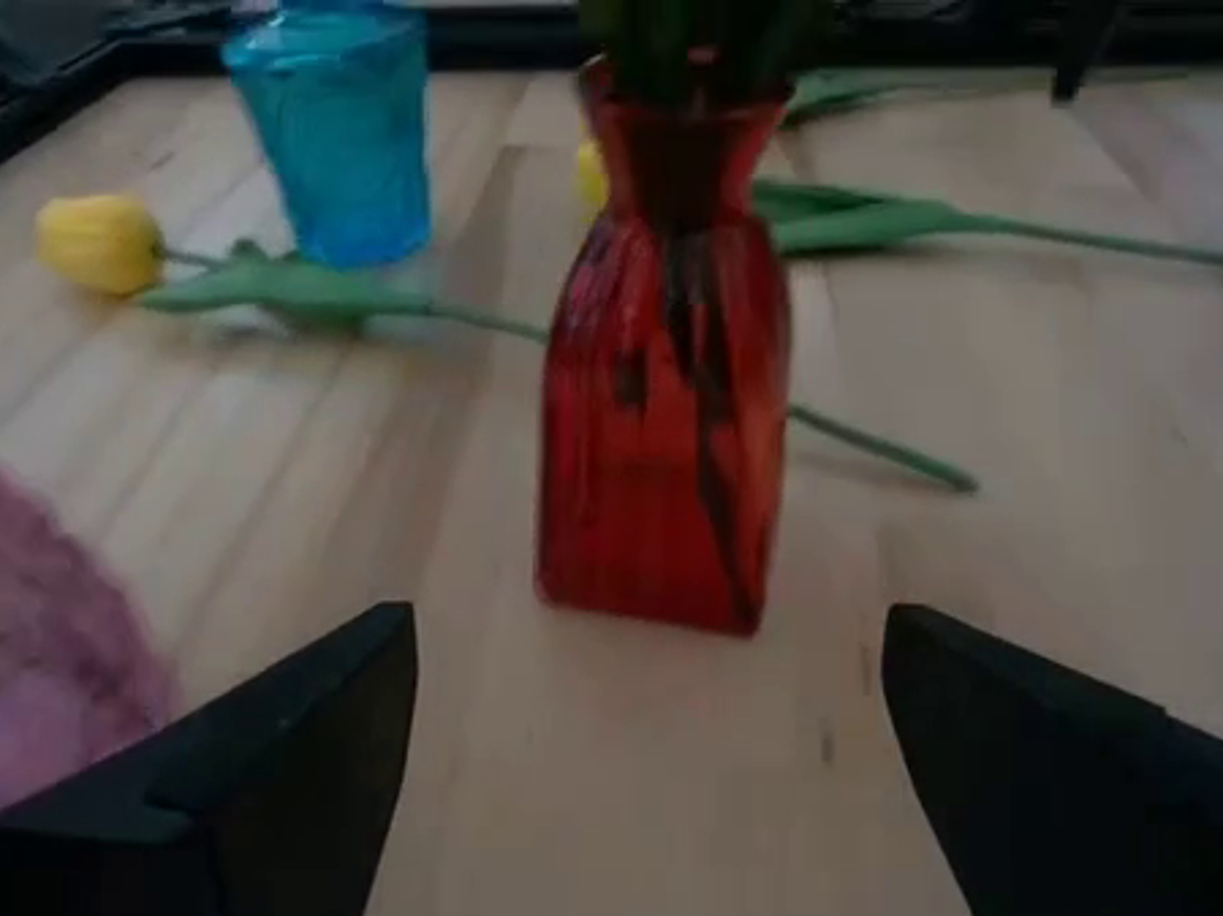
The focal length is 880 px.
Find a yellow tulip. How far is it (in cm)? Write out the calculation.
Location: (99, 235)
Edges: (39, 245), (161, 245)
Size in pixels = 161 − 39 = 122 px
Actual size ≈ 4.2 cm
Distance from the camera = focal length × actual size ÷ size in pixels = 880 × 4.2 ÷ 122 = 30.3 cm
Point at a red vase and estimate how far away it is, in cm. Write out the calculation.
Location: (667, 368)
Edges: (548, 360), (787, 370)
Size in pixels = √((787 − 548)² + (370 − 360)²) = 239 px
Actual size ≈ 4.6 cm
Distance from the camera = focal length × actual size ÷ size in pixels = 880 × 4.6 ÷ 239 = 16.9 cm
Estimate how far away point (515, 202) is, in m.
0.376
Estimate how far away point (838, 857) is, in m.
0.158
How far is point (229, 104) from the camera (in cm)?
48.8
